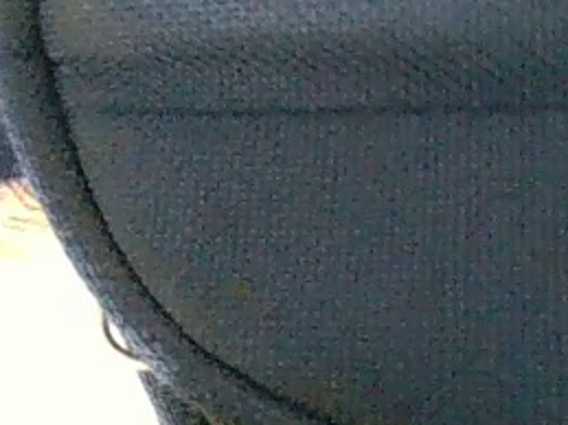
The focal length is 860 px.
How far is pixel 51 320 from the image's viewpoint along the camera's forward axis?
9.37 inches

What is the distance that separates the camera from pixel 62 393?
0.24 metres

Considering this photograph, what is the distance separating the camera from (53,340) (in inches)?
9.37

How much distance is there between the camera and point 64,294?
237 mm

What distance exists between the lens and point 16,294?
0.792 ft
